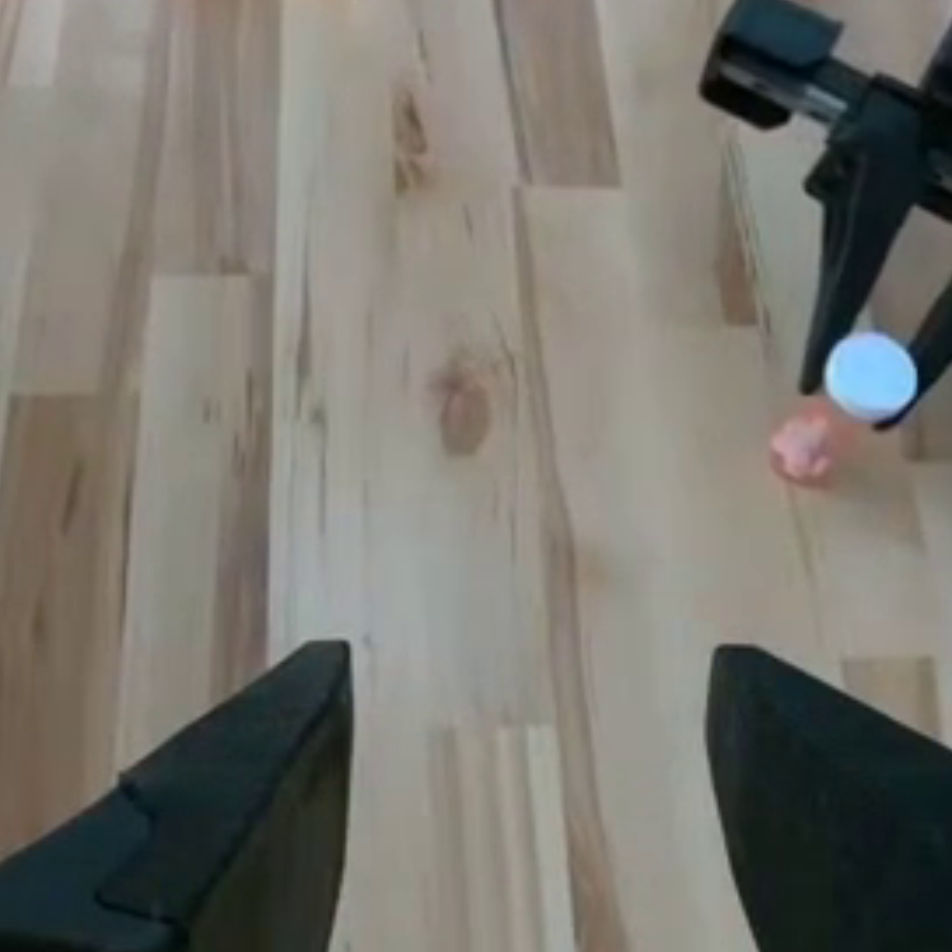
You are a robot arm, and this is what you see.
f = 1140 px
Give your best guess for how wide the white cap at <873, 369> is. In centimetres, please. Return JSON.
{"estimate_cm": 2.7}
